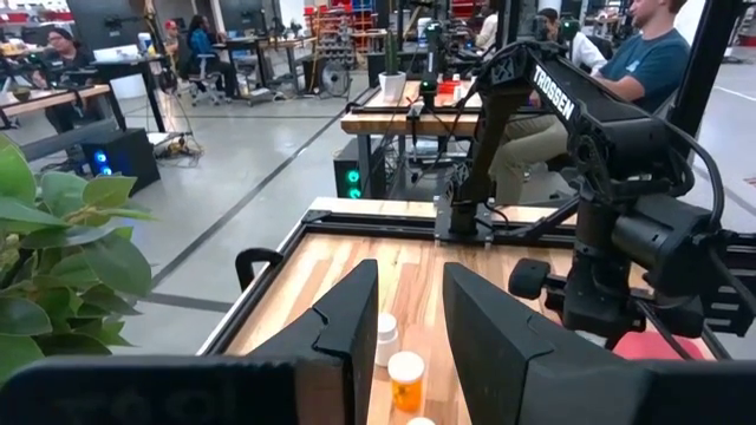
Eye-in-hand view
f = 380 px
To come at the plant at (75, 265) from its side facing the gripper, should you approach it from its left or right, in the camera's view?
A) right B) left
A
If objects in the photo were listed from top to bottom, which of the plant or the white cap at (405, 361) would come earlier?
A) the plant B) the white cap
A
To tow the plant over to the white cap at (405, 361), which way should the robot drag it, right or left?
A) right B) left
A
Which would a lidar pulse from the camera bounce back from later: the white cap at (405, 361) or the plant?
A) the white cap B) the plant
A
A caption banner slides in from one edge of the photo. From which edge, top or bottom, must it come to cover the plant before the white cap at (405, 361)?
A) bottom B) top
B
